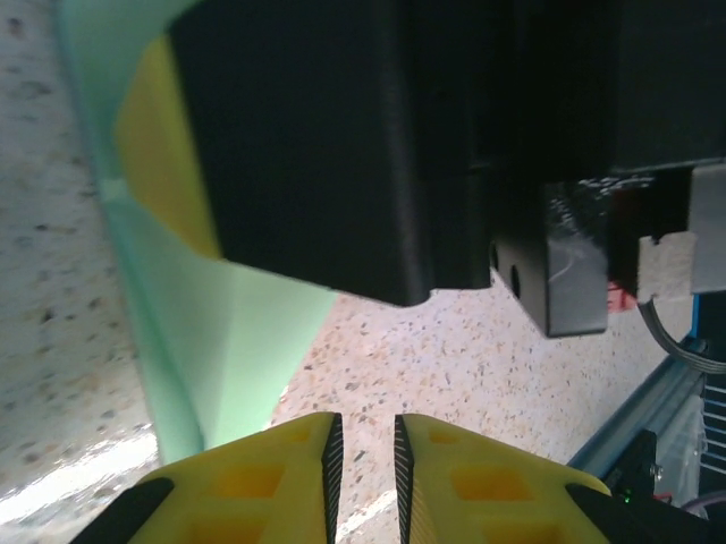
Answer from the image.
Are the camera and point (406, 138) separated by more than 9 centimetres?
No
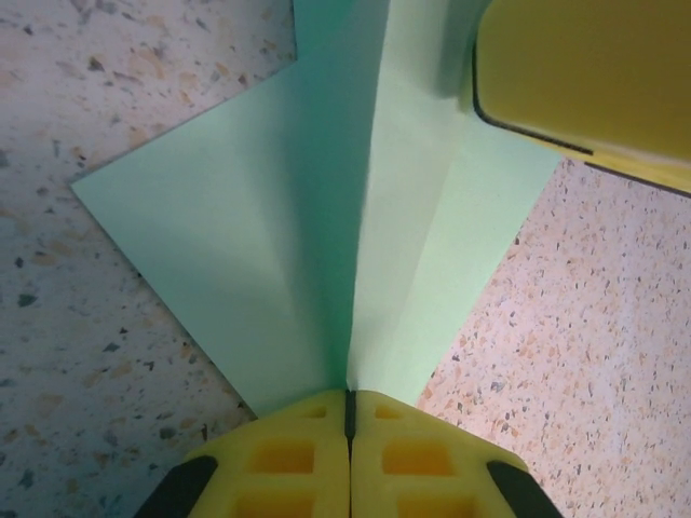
Are the camera and point (603, 420) separated by more than 8 centimetres?
Yes
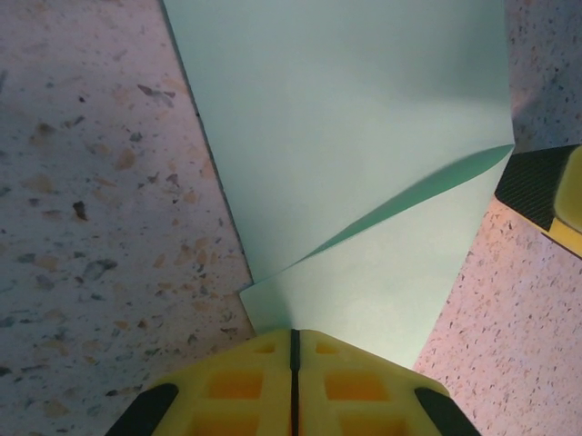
Are the camera and point (136, 190) separated by more than 4 centimetres?
Yes
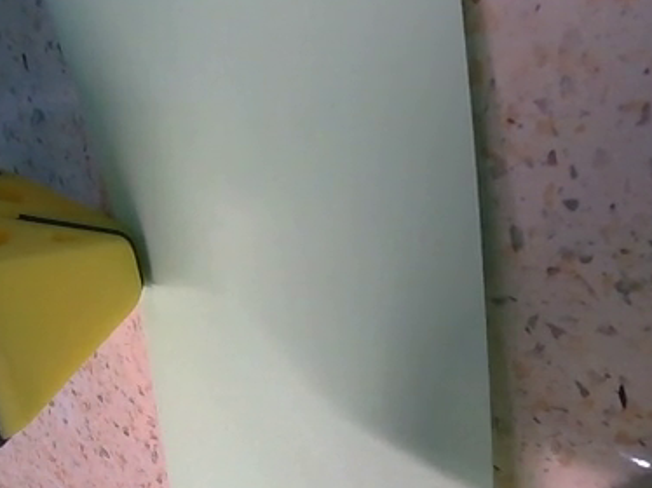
Are the camera and point (243, 312) separated by more than 20 centimetres?
No
